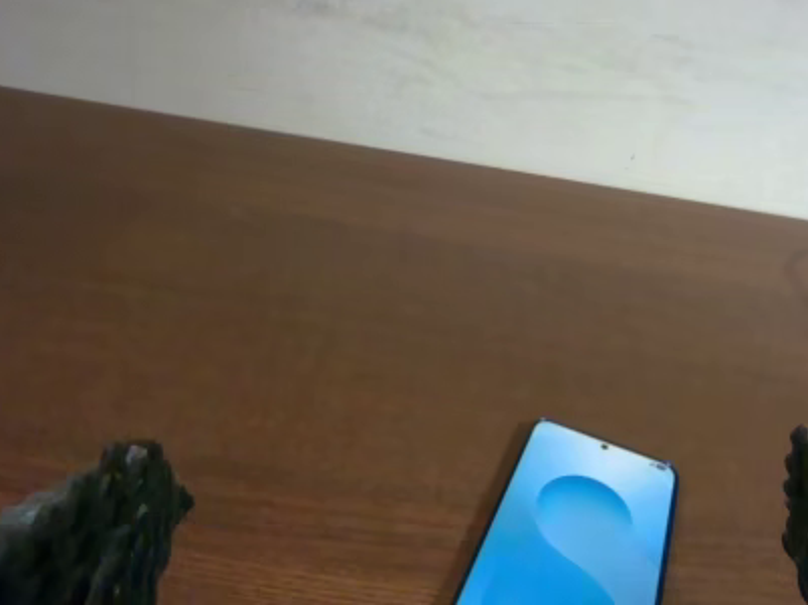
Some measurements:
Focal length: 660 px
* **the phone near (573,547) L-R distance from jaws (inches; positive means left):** -1.4
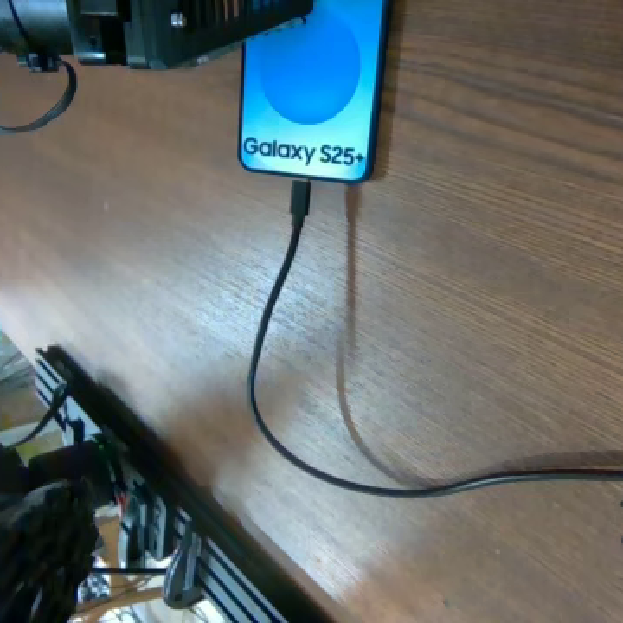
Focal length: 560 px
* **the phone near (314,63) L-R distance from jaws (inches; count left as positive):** 0.9
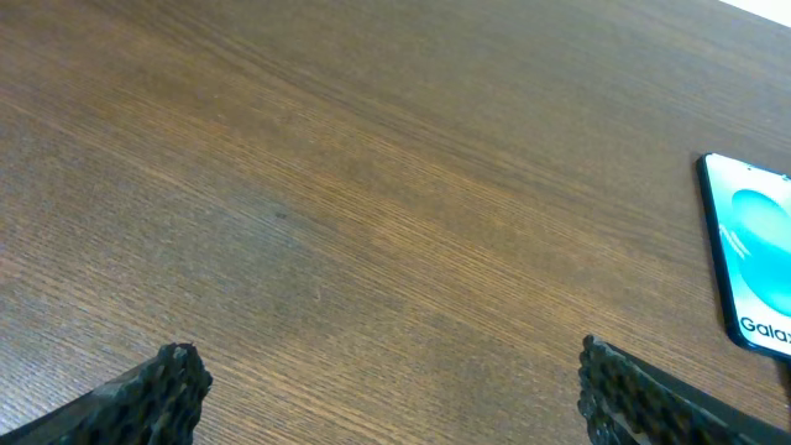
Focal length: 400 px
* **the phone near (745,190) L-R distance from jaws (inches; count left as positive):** -10.2
